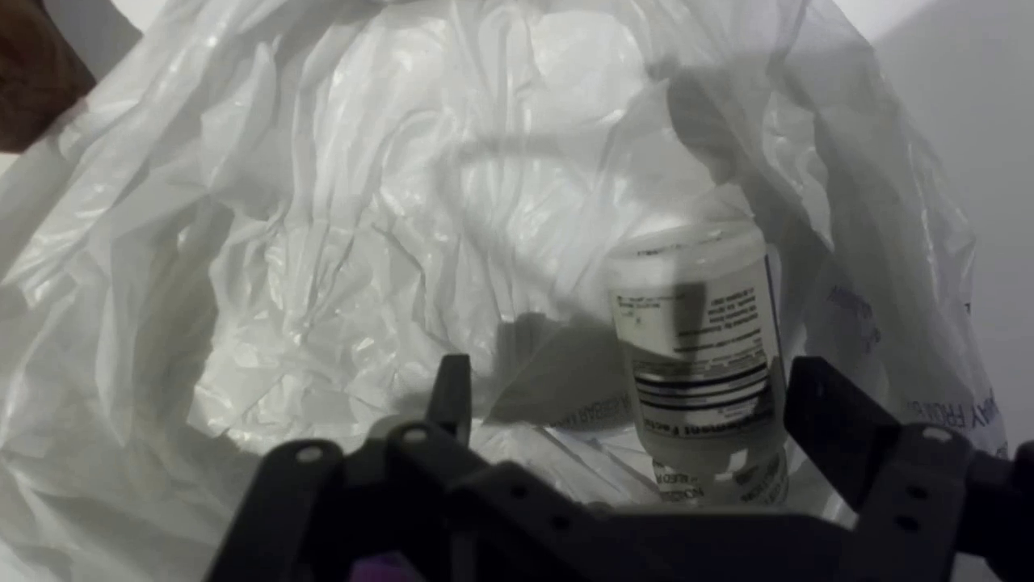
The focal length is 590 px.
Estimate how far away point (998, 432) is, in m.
0.144
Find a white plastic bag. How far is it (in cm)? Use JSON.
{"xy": [328, 200], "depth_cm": 19.3}
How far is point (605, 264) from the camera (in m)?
0.171
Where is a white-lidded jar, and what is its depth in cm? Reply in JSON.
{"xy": [687, 273], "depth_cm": 15.3}
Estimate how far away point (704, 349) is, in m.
0.157
